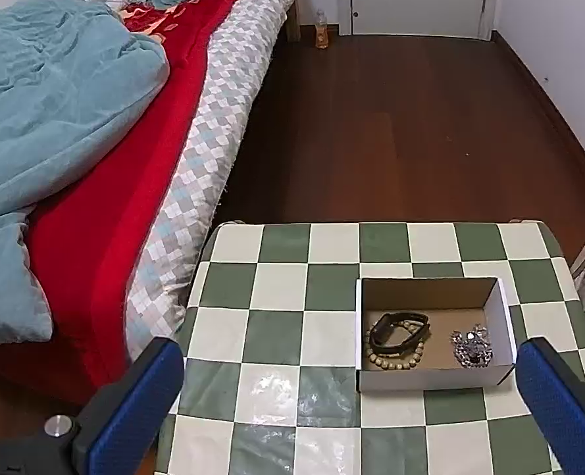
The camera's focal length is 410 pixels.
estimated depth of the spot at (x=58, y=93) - 75.4 centimeters
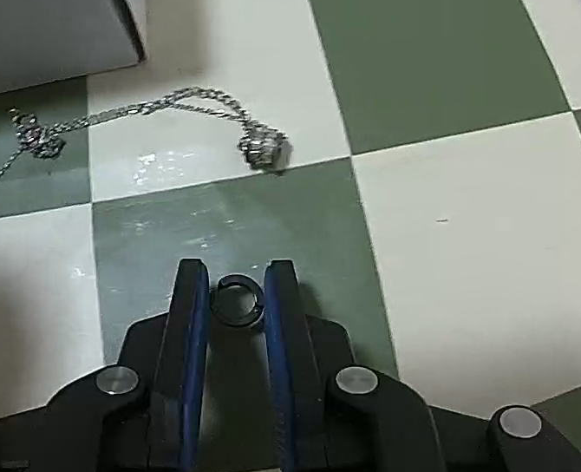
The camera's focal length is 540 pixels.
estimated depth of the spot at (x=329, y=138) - 15.4 centimeters
